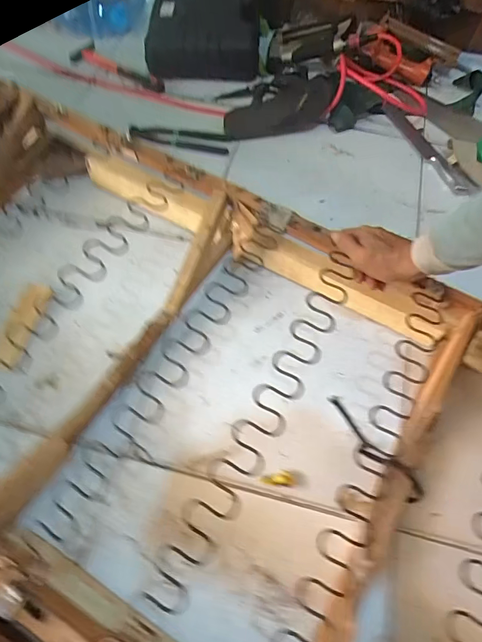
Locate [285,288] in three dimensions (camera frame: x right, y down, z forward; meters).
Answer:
(0.080, -0.059, 0.732)

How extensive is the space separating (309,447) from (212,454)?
143 millimetres

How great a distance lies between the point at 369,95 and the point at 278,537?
88.9 cm

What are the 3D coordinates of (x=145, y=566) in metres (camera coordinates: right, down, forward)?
(-0.125, 0.323, 0.536)

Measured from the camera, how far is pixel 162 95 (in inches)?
37.91

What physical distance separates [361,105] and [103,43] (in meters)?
0.861

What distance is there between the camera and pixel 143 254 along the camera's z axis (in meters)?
0.760

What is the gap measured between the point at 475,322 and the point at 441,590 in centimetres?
35.6

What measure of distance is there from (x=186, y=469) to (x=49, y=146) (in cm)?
69.5

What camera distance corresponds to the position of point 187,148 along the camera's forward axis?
0.887 metres

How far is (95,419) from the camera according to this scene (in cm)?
61.0

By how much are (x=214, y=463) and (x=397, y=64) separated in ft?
3.359

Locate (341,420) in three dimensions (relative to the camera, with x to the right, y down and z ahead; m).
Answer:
(0.154, 0.152, 0.624)

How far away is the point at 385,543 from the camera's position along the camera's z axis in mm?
543

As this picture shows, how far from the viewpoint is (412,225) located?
0.820 metres

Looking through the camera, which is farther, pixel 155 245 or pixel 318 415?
pixel 155 245

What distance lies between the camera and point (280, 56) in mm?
1000

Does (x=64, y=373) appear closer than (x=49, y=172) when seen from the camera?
Yes

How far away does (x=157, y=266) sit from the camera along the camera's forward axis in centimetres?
75.8

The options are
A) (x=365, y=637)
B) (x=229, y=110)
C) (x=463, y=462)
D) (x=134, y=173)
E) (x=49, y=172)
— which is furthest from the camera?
(x=229, y=110)

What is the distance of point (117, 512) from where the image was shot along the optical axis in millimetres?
567

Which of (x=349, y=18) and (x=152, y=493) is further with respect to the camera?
(x=349, y=18)

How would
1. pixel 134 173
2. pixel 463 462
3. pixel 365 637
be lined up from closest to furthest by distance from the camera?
pixel 365 637, pixel 463 462, pixel 134 173
